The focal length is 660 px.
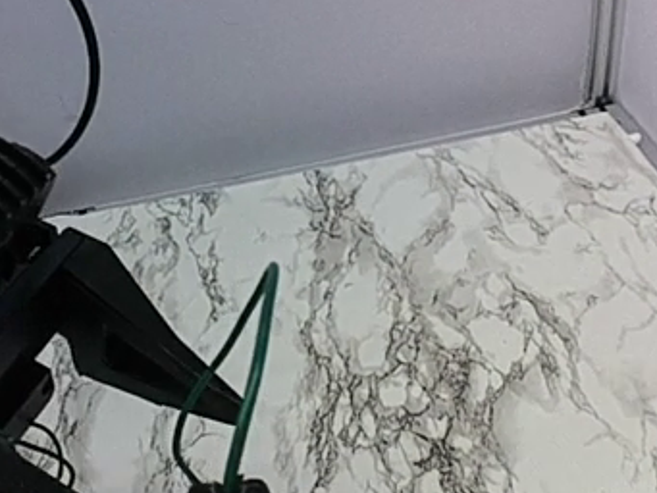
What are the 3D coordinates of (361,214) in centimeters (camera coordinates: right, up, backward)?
(3.2, 3.1, -65.9)

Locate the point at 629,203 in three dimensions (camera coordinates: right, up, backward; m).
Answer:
(0.305, 0.037, -0.627)

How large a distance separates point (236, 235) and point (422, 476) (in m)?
0.311

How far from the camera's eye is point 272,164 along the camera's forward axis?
0.787 metres

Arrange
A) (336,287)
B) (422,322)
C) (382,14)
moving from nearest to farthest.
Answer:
(422,322)
(336,287)
(382,14)

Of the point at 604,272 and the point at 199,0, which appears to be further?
the point at 199,0

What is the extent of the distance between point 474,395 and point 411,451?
6.8 cm

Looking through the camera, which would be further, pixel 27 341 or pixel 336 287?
pixel 336 287

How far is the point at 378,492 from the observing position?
45.2cm

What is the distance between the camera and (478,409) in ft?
1.612

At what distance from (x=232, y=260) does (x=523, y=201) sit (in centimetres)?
29.2

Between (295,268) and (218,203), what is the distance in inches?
5.21

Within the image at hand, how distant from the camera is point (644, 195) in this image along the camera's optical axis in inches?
24.89

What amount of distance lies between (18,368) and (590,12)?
73.6 centimetres

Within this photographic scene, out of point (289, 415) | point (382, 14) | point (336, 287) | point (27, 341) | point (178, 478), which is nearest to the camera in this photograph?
point (27, 341)

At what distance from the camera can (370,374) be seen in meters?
0.525

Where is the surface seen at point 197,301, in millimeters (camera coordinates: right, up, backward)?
(-118, -51, -598)

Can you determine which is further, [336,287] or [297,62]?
[297,62]

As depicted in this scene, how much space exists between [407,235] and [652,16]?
36.9 centimetres

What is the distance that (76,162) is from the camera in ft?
2.412

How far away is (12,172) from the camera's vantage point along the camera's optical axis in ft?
0.463

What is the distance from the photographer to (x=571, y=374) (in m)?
0.502

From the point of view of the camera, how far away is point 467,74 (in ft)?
2.466
